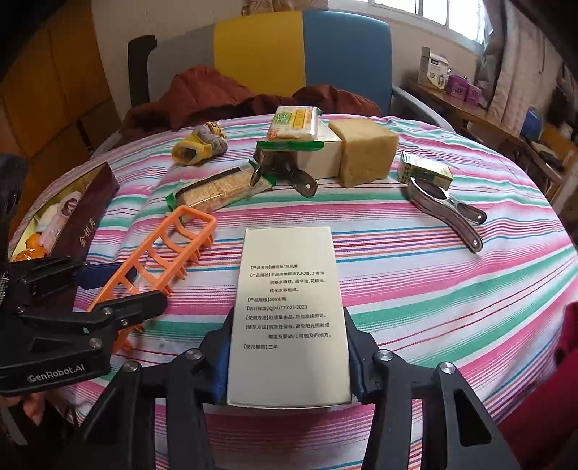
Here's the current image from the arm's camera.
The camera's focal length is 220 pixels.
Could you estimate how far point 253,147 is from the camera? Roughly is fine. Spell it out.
Thirty centimetres.
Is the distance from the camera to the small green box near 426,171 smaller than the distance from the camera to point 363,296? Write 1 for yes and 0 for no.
0
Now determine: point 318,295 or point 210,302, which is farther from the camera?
Point 210,302.
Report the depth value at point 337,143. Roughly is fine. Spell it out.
Twenty-one centimetres.
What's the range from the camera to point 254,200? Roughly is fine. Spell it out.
Twenty-two centimetres.
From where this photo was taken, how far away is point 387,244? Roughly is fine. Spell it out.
Eighteen centimetres.
